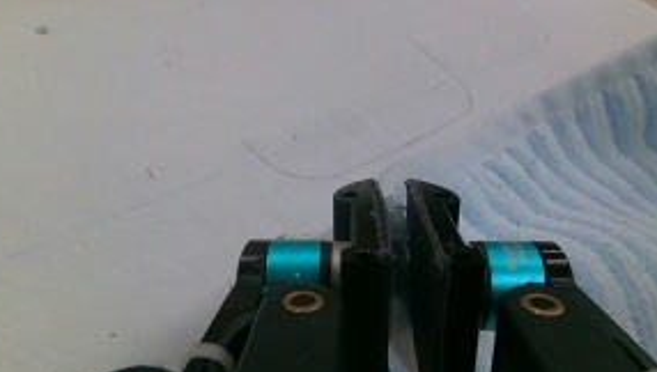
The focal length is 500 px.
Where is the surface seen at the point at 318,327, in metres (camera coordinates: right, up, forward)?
(-0.001, -0.019, 0.065)

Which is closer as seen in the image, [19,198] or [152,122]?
[19,198]

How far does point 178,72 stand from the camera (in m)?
0.240

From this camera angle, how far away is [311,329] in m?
0.064

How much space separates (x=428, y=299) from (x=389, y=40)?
251mm

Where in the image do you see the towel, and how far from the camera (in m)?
(616, 200), 0.218 m

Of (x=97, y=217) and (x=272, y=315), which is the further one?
(x=97, y=217)

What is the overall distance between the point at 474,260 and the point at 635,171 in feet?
0.649

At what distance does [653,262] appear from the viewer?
195mm

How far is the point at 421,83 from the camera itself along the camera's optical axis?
285 mm

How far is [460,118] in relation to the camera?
0.271m

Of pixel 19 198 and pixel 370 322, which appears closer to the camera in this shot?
pixel 370 322

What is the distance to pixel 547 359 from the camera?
0.194 ft

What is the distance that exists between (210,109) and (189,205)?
0.189ft

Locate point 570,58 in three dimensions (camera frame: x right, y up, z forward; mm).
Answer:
(176, 93, 359)

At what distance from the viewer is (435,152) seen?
239 millimetres

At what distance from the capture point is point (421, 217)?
9.1 centimetres

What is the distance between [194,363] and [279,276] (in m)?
0.023
